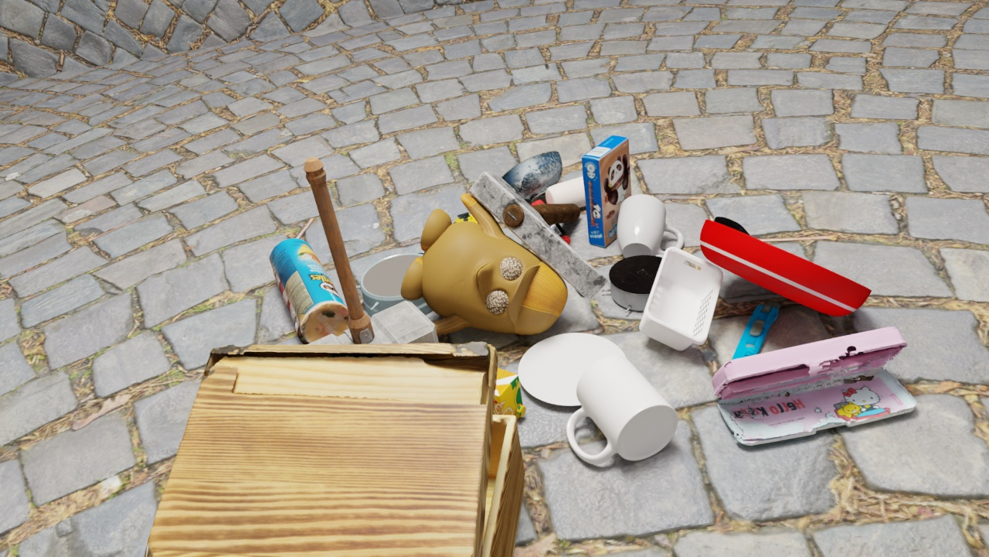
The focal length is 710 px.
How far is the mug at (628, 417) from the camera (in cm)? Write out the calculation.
Edge pixels: (567, 422), (678, 421)
Real size across the view ≈ 12.0 cm
Size in pixels = sqrt((678 - 567)^2 + (422 - 421)^2) = 111 px
Depth = focal length * real size / size in pixels = 710 * 12.0 / 111 = 76.8 cm
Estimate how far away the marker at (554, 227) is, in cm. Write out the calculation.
Edge pixels: (535, 200), (571, 242)
Real size across the view ≈ 9.2 cm
Size in pixels = sqrt((571 - 535)^2 + (242 - 200)^2) = 55 px
Depth = focal length * real size / size in pixels = 710 * 9.2 / 55 = 118.8 cm
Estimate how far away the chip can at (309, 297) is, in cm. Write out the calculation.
Edge pixels: (287, 238), (328, 335)
Real size across the view ≈ 15.5 cm
Size in pixels = sqrt((328 - 287)^2 + (335 - 238)^2) = 105 px
Depth = focal length * real size / size in pixels = 710 * 15.5 / 105 = 104.8 cm
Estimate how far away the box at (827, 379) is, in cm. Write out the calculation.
Edge pixels: (712, 385), (907, 344)
Real size across the view ≈ 21.5 cm
Size in pixels = sqrt((907 - 712)^2 + (385 - 344)^2) = 199 px
Depth = focal length * real size / size in pixels = 710 * 21.5 / 199 = 76.7 cm
